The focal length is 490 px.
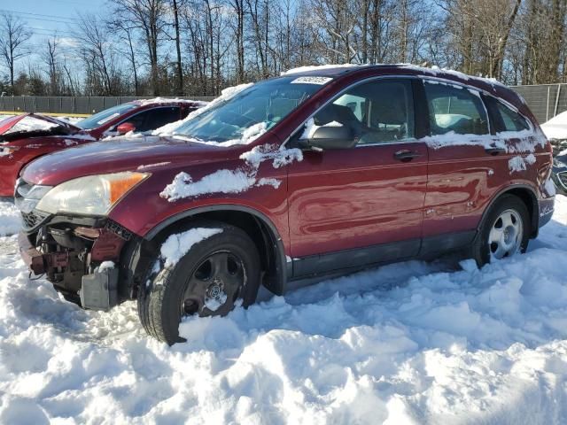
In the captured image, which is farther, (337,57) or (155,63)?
(155,63)

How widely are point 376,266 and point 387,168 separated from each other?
31.2 inches

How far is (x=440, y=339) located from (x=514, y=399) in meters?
0.66

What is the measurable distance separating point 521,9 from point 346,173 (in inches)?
1062

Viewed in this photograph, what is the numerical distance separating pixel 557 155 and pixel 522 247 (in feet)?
13.0

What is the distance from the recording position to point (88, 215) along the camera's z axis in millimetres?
2787

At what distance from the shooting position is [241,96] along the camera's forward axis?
13.7 ft

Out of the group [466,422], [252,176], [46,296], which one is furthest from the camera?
[46,296]

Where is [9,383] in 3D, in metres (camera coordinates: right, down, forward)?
(-1.45, 0.91, 2.61)

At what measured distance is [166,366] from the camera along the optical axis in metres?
2.81

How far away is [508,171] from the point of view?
448 cm

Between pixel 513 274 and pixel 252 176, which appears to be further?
pixel 513 274

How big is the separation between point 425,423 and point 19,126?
6.99m

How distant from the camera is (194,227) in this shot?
3.01m

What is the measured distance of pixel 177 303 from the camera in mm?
2924

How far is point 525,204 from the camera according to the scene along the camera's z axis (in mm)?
4844

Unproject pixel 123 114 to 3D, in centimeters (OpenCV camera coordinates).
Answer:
(-255, -156, 785)

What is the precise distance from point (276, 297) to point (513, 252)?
8.65ft

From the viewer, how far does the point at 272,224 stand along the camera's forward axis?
3256mm

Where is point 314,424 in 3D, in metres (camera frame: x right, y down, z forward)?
(0.14, 1.00, 2.31)

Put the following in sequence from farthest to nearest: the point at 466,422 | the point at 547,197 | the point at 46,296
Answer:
the point at 547,197 → the point at 46,296 → the point at 466,422

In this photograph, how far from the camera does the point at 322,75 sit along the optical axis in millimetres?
3838

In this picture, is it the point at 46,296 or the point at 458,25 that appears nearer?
the point at 46,296
